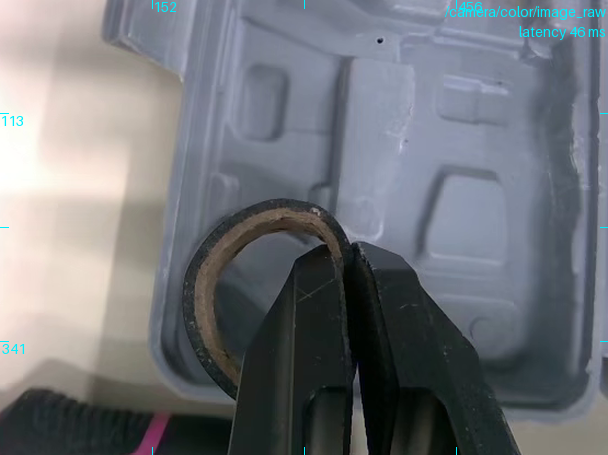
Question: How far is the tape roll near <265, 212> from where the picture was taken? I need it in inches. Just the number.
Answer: 4.1

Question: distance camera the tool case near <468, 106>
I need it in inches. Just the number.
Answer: 5.2

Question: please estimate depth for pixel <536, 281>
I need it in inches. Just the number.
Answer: 5.0

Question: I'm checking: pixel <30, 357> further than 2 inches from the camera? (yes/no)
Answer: Yes

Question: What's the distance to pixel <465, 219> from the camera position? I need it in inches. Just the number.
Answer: 4.9

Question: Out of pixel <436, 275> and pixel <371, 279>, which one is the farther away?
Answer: pixel <436, 275>

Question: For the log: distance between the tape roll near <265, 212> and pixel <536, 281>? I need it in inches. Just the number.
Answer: 3.3

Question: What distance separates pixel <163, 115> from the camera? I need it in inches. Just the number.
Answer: 5.0

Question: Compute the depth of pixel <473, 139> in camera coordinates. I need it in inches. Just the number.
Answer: 5.2

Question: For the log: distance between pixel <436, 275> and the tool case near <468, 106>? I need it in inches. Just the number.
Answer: 2.1

